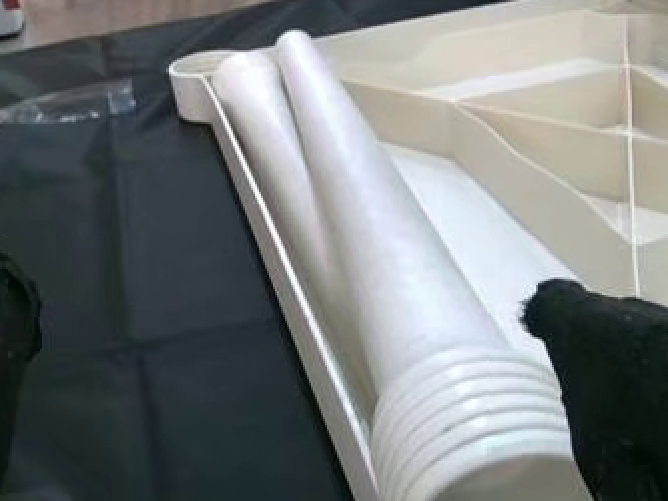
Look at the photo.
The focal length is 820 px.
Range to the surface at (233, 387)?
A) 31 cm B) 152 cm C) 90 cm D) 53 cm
A
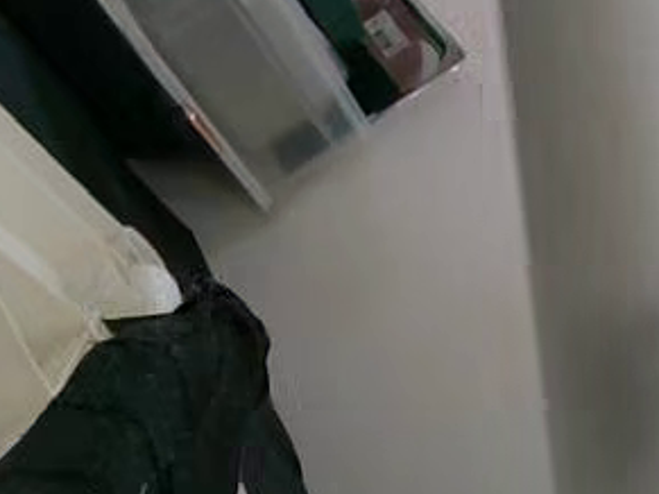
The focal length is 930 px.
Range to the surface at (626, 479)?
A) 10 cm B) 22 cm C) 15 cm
A
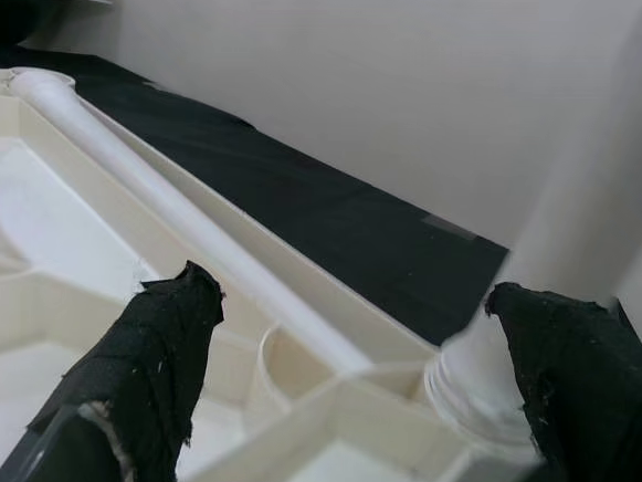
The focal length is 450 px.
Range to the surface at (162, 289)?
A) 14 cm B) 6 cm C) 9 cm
C
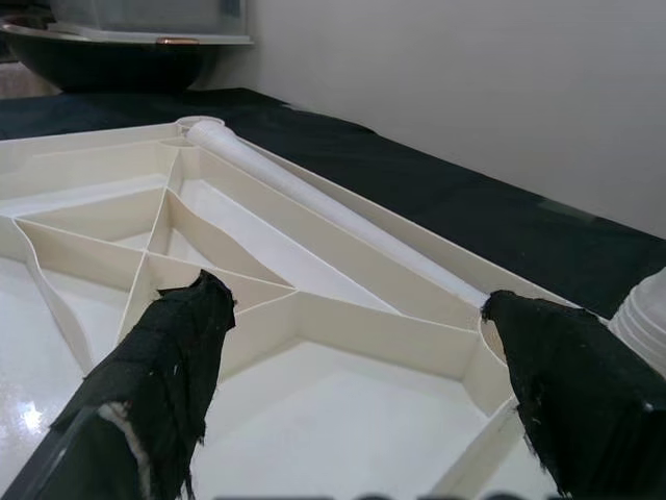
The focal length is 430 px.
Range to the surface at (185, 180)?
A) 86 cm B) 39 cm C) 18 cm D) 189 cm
B
